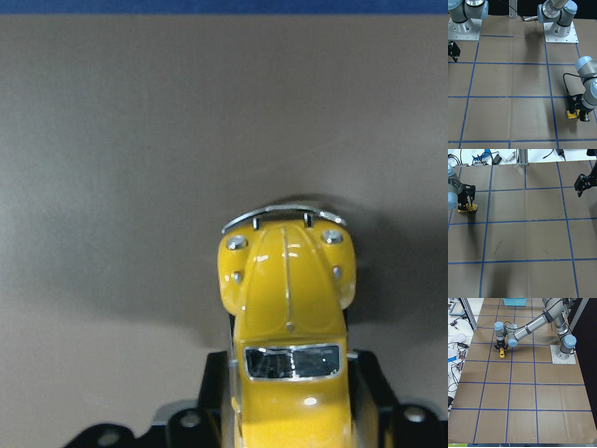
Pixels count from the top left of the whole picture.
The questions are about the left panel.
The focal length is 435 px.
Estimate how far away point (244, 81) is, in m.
0.155
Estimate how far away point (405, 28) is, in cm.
15.0
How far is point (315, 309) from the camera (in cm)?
13.5
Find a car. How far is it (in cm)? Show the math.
Position in the image: (288, 307)
Endpoints: (231, 326), (347, 326)
Apparent size = 347 - 231 = 116 px
Actual size ≈ 3.6 cm
Depth = focal length * actual size / apparent size = 435 * 3.6 / 116 = 13.5 cm
